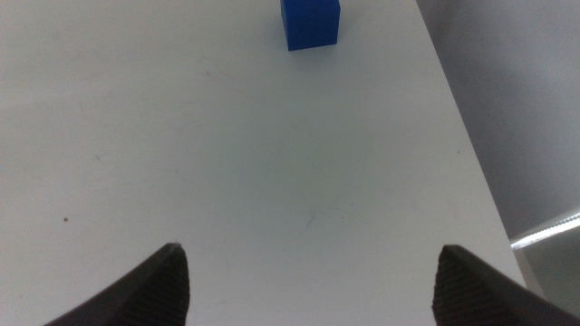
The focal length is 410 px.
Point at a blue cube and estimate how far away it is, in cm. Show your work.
Location: (311, 16)
Opposite edges: (284, 25), (338, 25)
Size in pixels = 338 - 284 = 54 px
True size ≈ 5.4 cm
Distance from the camera = focal length · true size / size in pixels = 410 · 5.4 / 54 = 41.0 cm
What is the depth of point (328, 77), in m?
0.41
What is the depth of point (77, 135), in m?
0.40
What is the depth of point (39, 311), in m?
0.33
